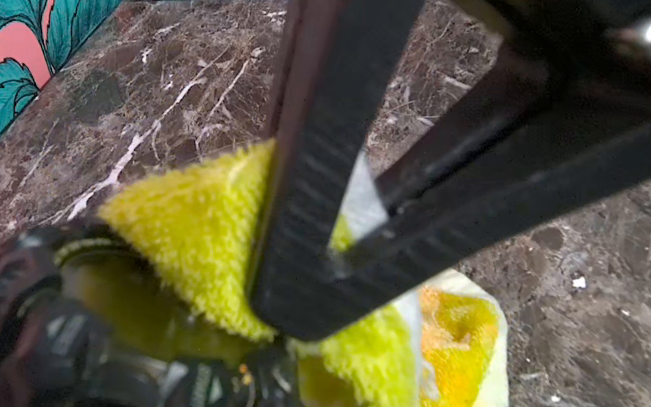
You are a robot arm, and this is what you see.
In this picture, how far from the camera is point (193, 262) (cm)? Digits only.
7.2
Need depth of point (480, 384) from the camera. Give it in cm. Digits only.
23.5
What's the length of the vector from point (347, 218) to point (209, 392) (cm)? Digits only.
3.1
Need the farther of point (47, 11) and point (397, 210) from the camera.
point (47, 11)
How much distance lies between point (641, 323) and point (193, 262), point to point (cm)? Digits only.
27.3
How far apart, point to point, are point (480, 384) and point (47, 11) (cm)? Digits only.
56.4
